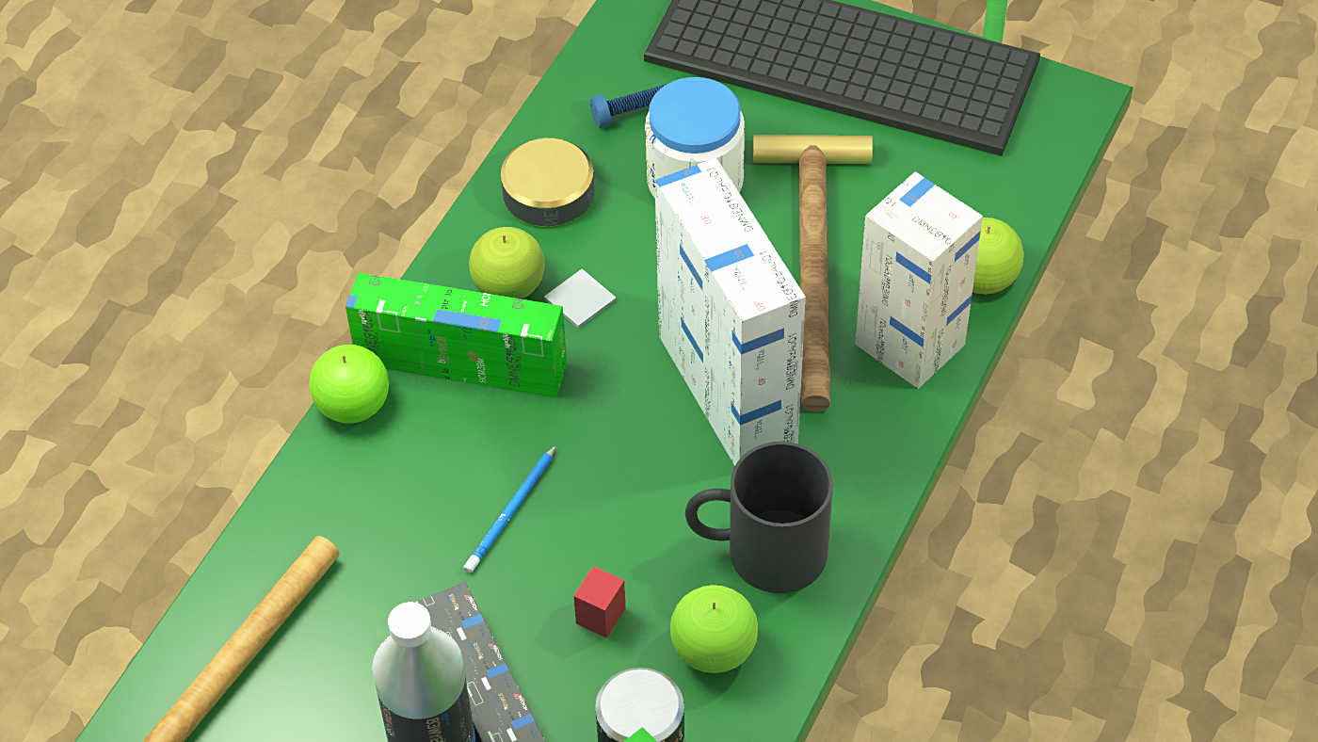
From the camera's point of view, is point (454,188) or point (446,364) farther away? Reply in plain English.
Of point (446,364) and point (454,188), the more remote from the camera is point (454,188).

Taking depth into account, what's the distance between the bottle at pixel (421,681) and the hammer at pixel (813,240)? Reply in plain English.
From the bottle at pixel (421,681) to the hammer at pixel (813,240) it is 2.1 ft.

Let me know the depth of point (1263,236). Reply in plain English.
Point (1263,236) lies at roughly 10.8 ft from the camera.

